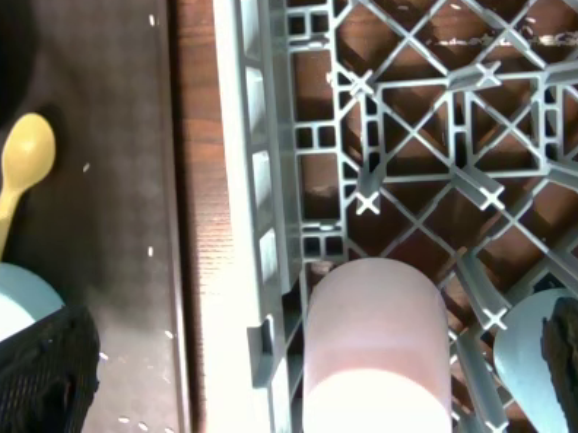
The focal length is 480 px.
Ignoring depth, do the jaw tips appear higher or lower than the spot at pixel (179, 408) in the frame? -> higher
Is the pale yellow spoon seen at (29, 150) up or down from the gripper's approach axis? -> down
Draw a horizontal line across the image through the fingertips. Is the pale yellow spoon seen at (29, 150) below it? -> no
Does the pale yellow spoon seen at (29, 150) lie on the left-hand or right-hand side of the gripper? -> left
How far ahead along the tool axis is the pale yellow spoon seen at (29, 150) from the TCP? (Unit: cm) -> about 21.5 centimeters
